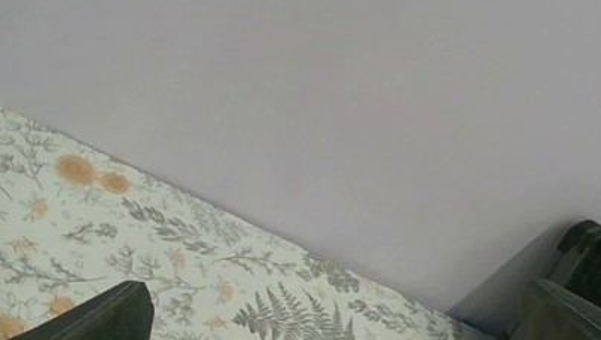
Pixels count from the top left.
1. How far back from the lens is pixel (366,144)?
Approximately 670 millimeters
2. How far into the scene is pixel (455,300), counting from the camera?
Approximately 819 millimeters
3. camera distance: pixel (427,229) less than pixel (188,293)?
No
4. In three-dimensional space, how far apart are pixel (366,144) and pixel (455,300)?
Approximately 281 millimeters
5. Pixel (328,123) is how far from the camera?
Approximately 656 millimeters
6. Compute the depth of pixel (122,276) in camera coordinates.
Approximately 605 millimeters
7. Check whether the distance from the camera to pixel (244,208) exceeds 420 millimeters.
Yes
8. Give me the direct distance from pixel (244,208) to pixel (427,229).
Approximately 214 millimeters
